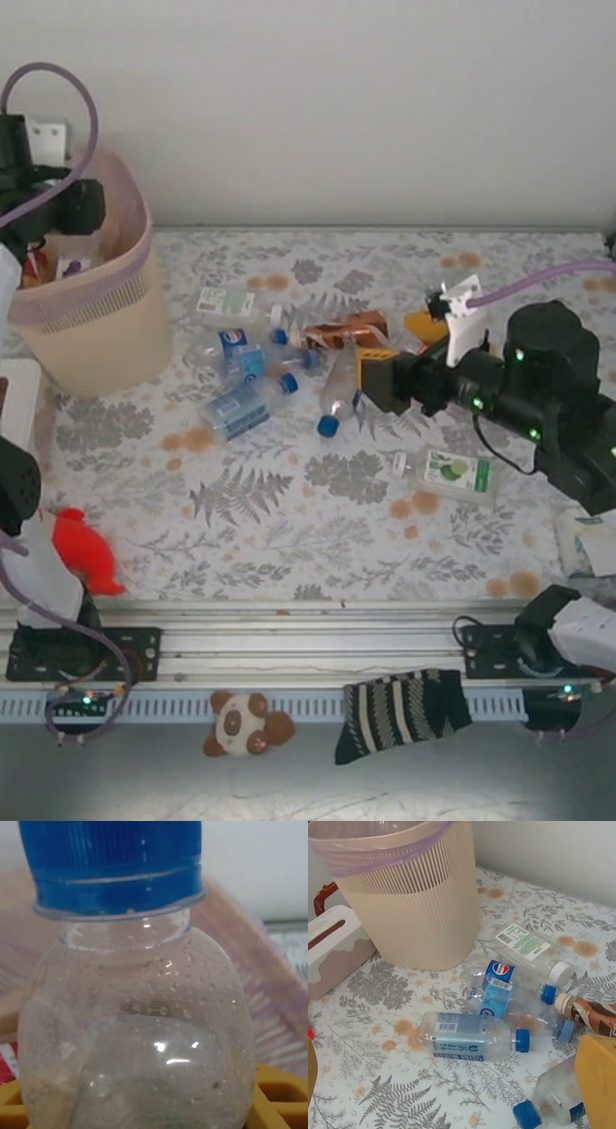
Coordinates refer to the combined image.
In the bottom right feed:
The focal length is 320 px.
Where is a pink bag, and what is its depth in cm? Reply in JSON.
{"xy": [386, 839], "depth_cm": 41.2}
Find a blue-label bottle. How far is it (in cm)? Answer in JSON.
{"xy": [471, 1035], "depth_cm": 45.3}
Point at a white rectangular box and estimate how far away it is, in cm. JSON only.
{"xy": [317, 948], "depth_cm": 62.2}
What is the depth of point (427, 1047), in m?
0.47
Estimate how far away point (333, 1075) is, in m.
0.51
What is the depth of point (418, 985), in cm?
61.4
